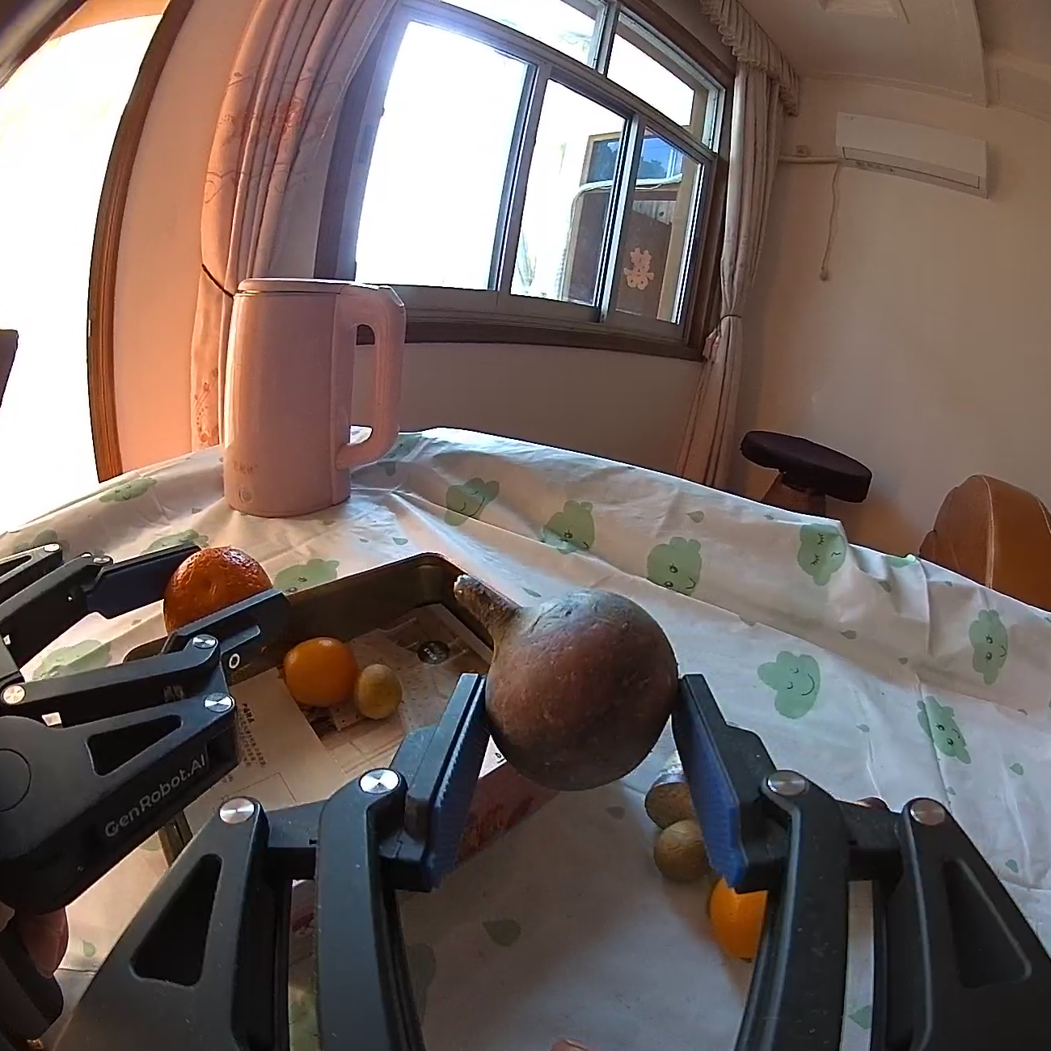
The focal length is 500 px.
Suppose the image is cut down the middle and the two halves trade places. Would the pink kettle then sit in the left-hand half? no
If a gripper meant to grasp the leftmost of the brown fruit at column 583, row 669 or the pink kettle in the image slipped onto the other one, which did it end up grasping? the brown fruit
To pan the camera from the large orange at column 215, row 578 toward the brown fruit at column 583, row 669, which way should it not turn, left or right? left
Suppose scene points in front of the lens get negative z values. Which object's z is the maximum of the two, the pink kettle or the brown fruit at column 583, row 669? the brown fruit
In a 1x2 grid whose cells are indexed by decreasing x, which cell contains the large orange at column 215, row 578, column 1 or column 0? column 1
